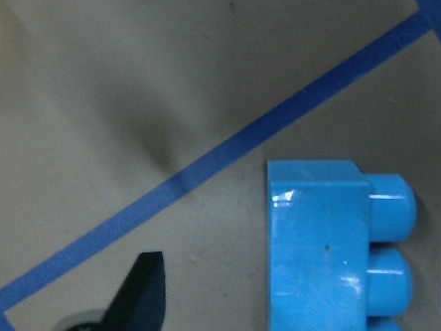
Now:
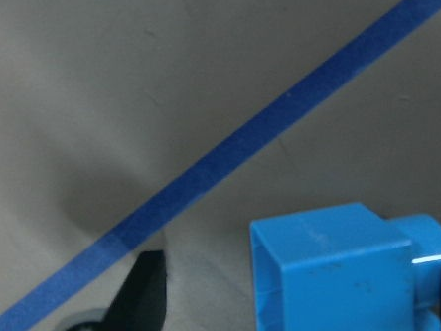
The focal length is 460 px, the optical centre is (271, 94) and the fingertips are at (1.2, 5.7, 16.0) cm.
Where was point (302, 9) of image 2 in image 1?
[319, 28]
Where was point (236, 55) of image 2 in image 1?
[268, 58]
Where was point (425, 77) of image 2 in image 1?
[407, 86]
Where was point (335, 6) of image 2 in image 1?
[343, 28]
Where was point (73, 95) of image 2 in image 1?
[145, 77]
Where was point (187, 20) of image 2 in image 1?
[234, 29]
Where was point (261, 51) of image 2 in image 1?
[287, 57]
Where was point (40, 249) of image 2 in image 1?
[110, 192]
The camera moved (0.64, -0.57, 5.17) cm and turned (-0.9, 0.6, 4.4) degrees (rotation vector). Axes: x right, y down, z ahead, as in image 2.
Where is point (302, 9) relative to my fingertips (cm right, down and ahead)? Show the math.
Match in image 1: (319, 28)
Lens distortion: small
Without the rotation = (319, 28) rotated by (0.9, -0.6, -4.4) degrees = (309, 17)
Disparity in y = 17 - 9 = 8 px, too small to triangulate
Depth ≈ 14.5 cm
Right of the camera = (x - centre x) * depth / focal length = (302 - 271) * 14.5 / 460 = 1.0 cm
Down from the camera = (y - centre y) * depth / focal length = (9 - 94) * 14.5 / 460 = -2.7 cm
From the fingertips = (right, down, depth) - fingertips = (1.0, -2.7, 14.5) - (1.2, 5.7, 16.0) = (-0.2, -8.4, -1.5) cm
Between the fingers? no
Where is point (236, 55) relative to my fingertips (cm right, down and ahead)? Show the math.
Match in image 1: (268, 58)
Lens distortion: small
Without the rotation = (268, 58) rotated by (0.9, -0.6, -4.4) degrees = (260, 51)
Disparity in x = 260 - 236 = 24 px
Pixels from centre = 260 - 271 = -11 px
Depth = (focal length * move right - pixels from centre * move ahead) / disparity = (460 * 0.64 - (-11) * 5.17) / 24 = (294.4 - (-56.87)) / 24 = 351.27 / 24 = 14.6 cm
Right of the camera = (x - centre x) * depth / focal length = (236 - 271) * 14.6 / 460 = -1.1 cm
Down from the camera = (y - centre y) * depth / focal length = (55 - 94) * 14.6 / 460 = -1.2 cm
From the fingertips = (right, down, depth) - fingertips = (-1.1, -1.2, 14.6) - (1.2, 5.7, 16.0) = (-2.3, -6.9, -1.4) cm
Between the fingers? no
